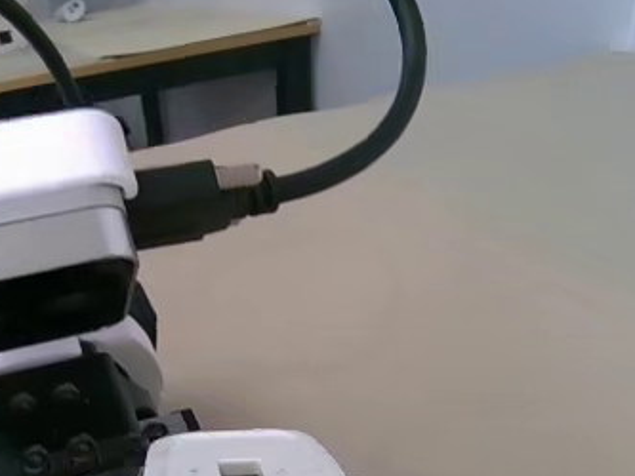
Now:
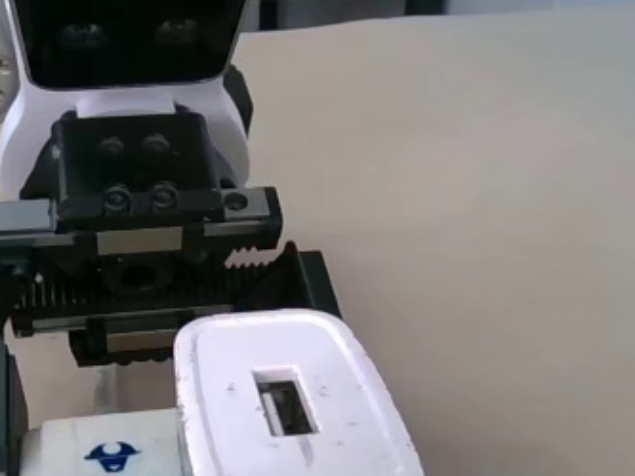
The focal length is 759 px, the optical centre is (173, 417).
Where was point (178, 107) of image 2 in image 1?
[84, 345]
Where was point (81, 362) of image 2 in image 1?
out of view
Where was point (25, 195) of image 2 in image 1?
out of view
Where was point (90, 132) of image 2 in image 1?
out of view
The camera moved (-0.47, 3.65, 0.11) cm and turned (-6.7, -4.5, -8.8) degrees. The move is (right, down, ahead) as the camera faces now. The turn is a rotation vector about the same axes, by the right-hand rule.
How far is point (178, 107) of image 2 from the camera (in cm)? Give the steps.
Match in image 1: (84, 345)
Lens distortion: small
With the camera's turn undone = (84, 345) rotated by (6.7, 4.5, 8.8) degrees = (162, 247)
Shift in y = 247 - 107 = 140 px
Pixels from centre = 247 - 417 = -170 px
Depth = (focal length × move down - pixels from centre × move ahead) / shift = (759 × 3.65 - (-170) × 0.11) / 140 = (2770.35 - (-18.7)) / 140 = 2789.05 / 140 = 19.9 cm
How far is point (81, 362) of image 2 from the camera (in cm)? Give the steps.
Match in image 1: out of view, so can't triangulate
Depth ≈ 19.6 cm
